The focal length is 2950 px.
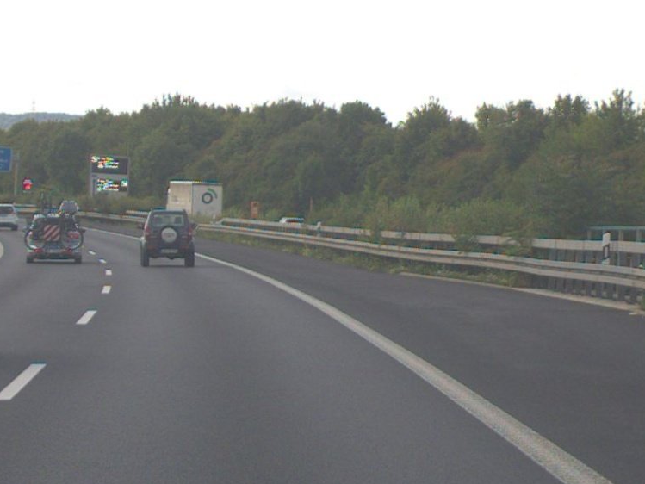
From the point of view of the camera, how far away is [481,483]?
16991 mm

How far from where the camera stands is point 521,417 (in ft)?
73.3

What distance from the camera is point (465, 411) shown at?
2307 centimetres

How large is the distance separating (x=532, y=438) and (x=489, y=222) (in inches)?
2008

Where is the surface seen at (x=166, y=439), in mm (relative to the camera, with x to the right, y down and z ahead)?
(-1052, 1324, 19898)

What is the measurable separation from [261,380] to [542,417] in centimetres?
488

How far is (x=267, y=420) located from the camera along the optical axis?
2181 centimetres

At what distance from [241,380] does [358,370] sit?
2.03 meters

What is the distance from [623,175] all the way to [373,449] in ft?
147

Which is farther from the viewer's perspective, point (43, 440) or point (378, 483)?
point (43, 440)

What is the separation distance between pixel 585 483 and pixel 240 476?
79.2 inches

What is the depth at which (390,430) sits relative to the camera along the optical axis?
20858mm

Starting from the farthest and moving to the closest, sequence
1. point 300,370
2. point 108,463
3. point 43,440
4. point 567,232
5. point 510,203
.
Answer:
point 510,203
point 567,232
point 300,370
point 43,440
point 108,463

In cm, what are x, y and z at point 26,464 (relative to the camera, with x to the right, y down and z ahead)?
(-180, 135, 1793)

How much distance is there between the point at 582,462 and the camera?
1844 centimetres

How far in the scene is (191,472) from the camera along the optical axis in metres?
17.5

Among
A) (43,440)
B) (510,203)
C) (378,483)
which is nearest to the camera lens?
(378,483)

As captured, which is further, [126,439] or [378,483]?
[126,439]

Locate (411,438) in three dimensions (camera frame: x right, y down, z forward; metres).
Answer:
(0.60, 1.33, 20.01)

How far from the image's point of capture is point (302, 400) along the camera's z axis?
2408cm

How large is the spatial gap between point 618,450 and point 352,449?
1.75 metres

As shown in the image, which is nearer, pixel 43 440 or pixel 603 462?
pixel 603 462

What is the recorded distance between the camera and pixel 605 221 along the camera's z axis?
2505 inches
